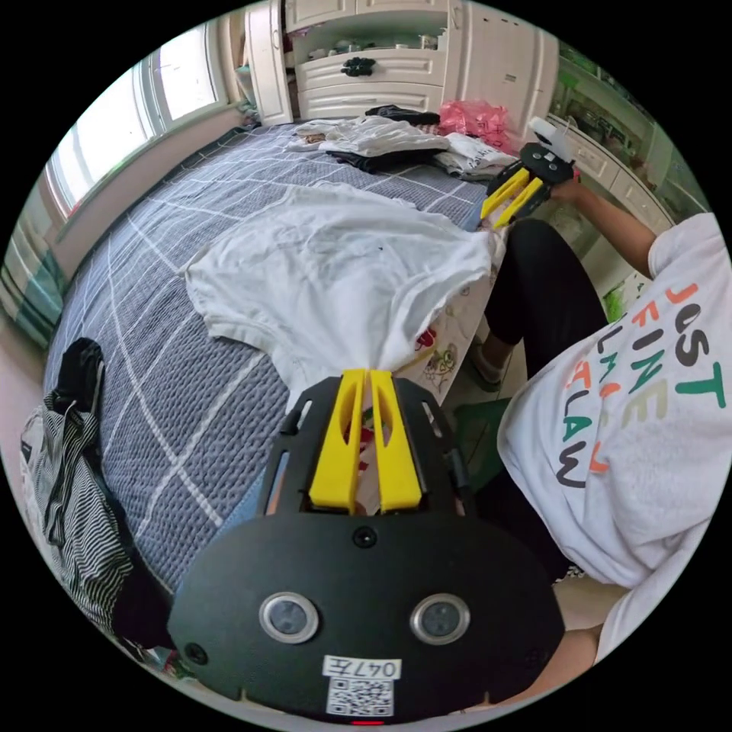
Q1. Is the spot at pixel (379, 262) located more distant from the camera compared to the spot at pixel (540, 352)? True or false?
A1. False.

Q2. Work out which of the spot at pixel (318, 341) and the spot at pixel (397, 490) is closer to the camera. Answer in a sentence.
A2. Weighing the spot at pixel (318, 341) against the spot at pixel (397, 490) for camera distance, the nearer is the spot at pixel (397, 490).

Q3. Can you tell how far the spot at pixel (415, 497) is from the camera? Answer in a sentence.
A3. The spot at pixel (415, 497) sits 6.1 centimeters from the camera.

Q4. camera to the spot at pixel (391, 200) distance pls
Answer in a sentence.
A4. The spot at pixel (391, 200) has a depth from the camera of 33.6 centimeters.

Q5. need distance the spot at pixel (391, 200) to the spot at pixel (379, 262)
Answer in a sentence.
A5. The distance separating the spot at pixel (391, 200) and the spot at pixel (379, 262) is roughly 20.4 centimeters.

Q6. How far back from the lens is the spot at pixel (229, 229)? Answer in a sentence.
A6. The spot at pixel (229, 229) appears at a camera distance of 31.8 centimeters.

